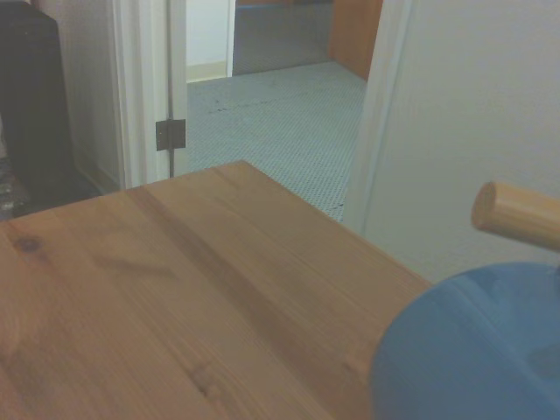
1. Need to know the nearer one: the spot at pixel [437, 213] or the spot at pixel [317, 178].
the spot at pixel [437, 213]
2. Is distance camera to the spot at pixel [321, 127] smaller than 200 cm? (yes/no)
no
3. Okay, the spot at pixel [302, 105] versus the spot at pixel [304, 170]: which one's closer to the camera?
the spot at pixel [304, 170]
